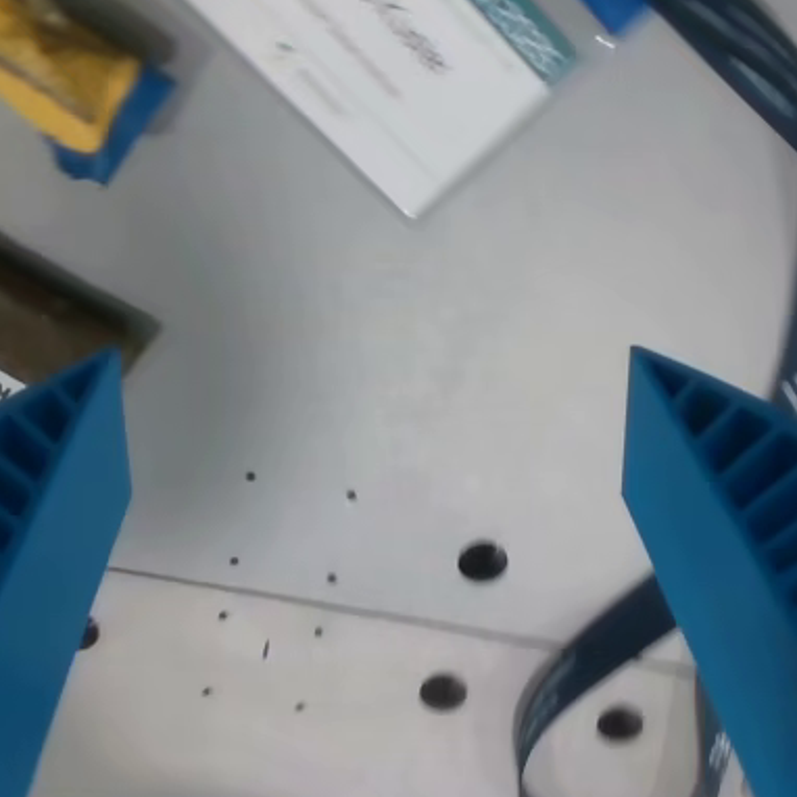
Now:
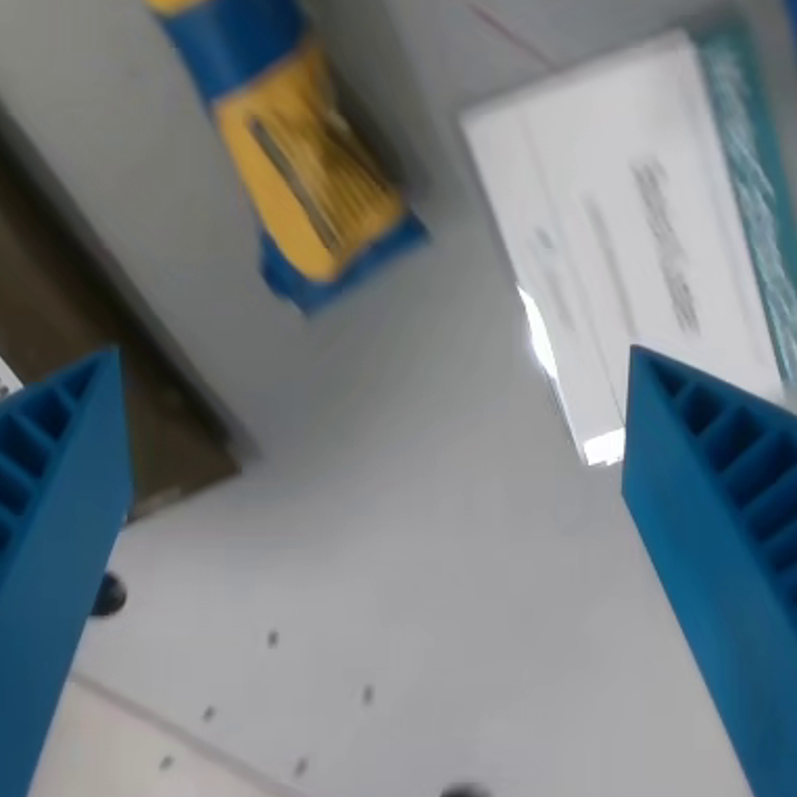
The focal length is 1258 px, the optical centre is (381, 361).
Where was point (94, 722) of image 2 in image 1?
[149, 602]
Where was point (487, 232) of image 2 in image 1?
[235, 60]
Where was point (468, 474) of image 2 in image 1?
[330, 271]
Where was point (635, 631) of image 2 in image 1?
[538, 349]
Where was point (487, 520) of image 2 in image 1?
[365, 304]
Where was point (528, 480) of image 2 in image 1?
[381, 256]
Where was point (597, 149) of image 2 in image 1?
out of view
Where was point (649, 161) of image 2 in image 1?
out of view
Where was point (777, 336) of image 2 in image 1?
[514, 42]
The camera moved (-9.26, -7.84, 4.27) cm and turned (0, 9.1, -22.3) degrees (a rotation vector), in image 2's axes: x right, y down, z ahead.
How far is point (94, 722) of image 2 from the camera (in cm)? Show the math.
Same point in image 1: (149, 602)
Lens distortion: small
Corrected for the turn = (149, 602) rotated by (0, -9.1, 22.3) degrees = (-140, 463)
Disparity in y = 463 - 722 = -259 px
Pixels from centre = 463 - 361 = 102 px
Depth = (focal length * move down - pixels from centre * move ahead) / disparity = (1258 * (-7.84) - 102 * 4.27) / (-259) = (-9862.72 - 435.54) / (-259) = -10298.26 / (-259) = 39.8 cm
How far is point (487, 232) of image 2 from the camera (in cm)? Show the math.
Same point in image 1: (235, 60)
Lens distortion: small
Corrected for the turn = (235, 60) rotated by (0, -9.1, 22.3) degrees = (162, -20)
Disparity in x = 162 - 487 = -325 px
Pixels from centre = 162 - 381 = -219 px
Depth = (focal length * move right - pixels from centre * move ahead) / disparity = (1258 * (-9.26) - (-219) * 4.27) / (-325) = (-11649.08 - (-935.13)) / (-325) = -10713.95 / (-325) = 33.0 cm
